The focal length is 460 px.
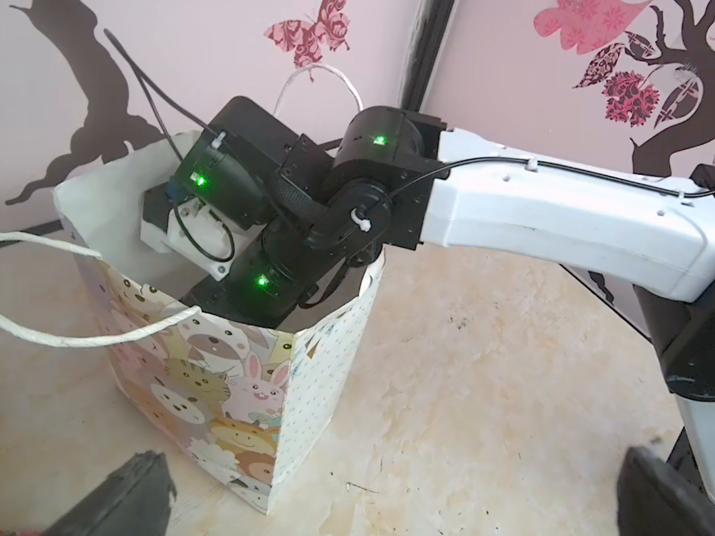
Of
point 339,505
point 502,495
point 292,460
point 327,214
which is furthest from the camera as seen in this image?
point 502,495

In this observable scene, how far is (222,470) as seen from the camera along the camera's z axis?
466 millimetres

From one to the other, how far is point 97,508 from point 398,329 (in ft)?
1.916

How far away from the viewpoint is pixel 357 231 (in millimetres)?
280

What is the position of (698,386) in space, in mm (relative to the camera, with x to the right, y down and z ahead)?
(229, 74, 307)

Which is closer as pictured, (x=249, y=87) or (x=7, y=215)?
(x=7, y=215)

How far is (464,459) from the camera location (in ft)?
1.831

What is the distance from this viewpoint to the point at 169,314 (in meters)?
0.328

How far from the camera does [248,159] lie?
293 mm

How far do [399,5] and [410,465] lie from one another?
0.747 m

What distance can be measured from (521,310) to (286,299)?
1.618 feet

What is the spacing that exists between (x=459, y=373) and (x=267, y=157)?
438 mm

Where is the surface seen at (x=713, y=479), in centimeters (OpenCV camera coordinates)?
(30.2, 16.6, 39.3)

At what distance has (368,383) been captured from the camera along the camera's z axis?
59.4 cm

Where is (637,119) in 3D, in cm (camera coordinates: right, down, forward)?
(44.8, -22.1, 69.2)

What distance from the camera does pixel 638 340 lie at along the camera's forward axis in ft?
2.421

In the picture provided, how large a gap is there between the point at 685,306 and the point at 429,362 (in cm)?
37.1

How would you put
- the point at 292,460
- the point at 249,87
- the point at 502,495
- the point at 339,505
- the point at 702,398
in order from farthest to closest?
1. the point at 249,87
2. the point at 502,495
3. the point at 339,505
4. the point at 292,460
5. the point at 702,398

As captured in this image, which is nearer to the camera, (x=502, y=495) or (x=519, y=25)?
(x=502, y=495)

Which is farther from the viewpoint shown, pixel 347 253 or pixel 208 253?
pixel 208 253

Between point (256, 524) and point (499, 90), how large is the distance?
0.764 metres

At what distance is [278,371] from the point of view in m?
0.320

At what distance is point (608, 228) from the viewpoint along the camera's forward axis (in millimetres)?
270
